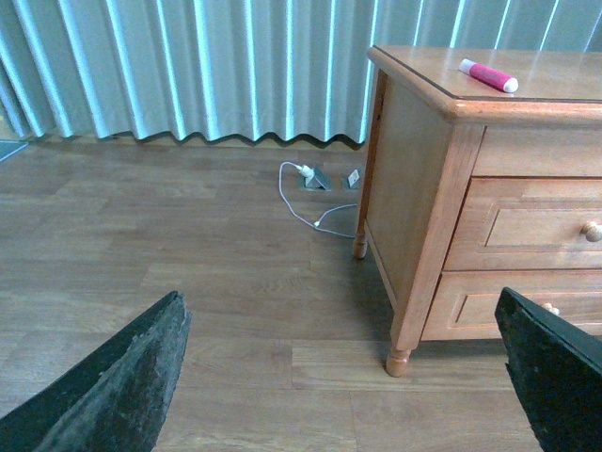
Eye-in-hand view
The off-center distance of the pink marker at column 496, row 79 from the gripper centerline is twenty-one centimetres right.
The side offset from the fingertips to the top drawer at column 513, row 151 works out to twenty-four centimetres right.
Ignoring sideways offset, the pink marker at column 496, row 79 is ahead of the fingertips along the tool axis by thirty-eight centimetres.
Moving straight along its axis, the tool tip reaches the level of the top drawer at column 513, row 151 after thirty-four centimetres.
